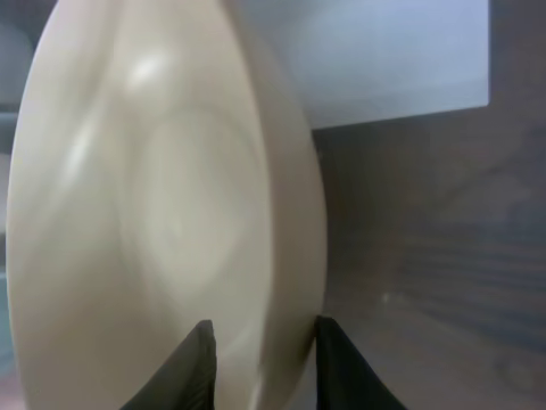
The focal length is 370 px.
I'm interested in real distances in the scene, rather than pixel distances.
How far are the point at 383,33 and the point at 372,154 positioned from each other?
0.04 m

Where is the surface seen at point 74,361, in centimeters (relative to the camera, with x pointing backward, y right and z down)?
(-16.0, -8.9, 7.0)

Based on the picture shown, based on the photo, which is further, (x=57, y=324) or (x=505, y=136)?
(x=57, y=324)

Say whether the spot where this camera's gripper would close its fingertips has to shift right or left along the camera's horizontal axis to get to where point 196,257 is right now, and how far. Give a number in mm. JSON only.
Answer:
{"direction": "left", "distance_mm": 29}

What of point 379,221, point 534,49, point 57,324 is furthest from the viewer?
point 57,324

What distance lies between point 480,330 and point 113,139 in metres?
0.17

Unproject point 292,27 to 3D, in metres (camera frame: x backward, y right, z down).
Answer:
(-0.150, 0.008, -0.072)

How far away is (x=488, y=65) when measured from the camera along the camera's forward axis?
0.376 ft

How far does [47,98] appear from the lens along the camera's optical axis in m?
0.17

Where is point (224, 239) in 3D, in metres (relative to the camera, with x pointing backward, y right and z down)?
(-0.151, -0.020, 0.014)

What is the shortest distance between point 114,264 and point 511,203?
0.563 feet

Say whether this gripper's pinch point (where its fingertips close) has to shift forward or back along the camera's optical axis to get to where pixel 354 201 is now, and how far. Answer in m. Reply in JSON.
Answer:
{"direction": "forward", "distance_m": 0.049}

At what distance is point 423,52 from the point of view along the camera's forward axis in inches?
4.90

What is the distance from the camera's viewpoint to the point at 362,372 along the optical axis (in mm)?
67

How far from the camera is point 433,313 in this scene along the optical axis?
0.13 m

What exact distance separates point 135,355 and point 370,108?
14.6cm

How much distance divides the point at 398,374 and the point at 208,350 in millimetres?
91

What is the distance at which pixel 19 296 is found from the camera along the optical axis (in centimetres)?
16.7

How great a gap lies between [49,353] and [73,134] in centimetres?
10.3

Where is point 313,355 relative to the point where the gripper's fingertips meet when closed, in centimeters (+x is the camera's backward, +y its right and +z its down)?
(-0.1, 1.5, 0.4)

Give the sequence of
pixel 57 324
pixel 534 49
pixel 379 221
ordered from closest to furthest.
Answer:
pixel 534 49 < pixel 379 221 < pixel 57 324

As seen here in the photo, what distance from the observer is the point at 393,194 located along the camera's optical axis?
0.445ft

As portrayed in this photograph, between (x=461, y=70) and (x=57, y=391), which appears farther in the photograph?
(x=57, y=391)

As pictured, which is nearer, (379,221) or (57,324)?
(379,221)

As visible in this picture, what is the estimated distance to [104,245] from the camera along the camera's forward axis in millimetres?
185

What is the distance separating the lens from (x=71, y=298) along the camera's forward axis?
0.569ft

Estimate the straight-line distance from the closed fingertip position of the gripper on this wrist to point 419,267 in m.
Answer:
0.07
